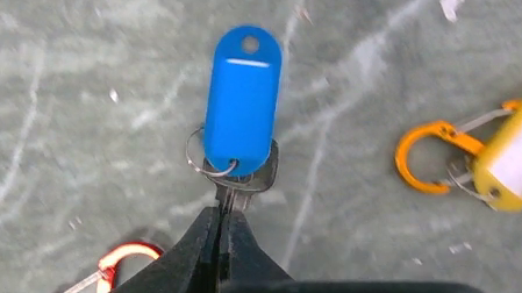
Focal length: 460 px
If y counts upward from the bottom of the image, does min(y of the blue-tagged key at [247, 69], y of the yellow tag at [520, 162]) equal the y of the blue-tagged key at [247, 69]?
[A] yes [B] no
[B]

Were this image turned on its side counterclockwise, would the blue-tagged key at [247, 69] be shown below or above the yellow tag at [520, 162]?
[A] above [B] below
[B]

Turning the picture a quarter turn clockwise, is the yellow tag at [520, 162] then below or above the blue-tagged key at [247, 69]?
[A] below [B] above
[A]

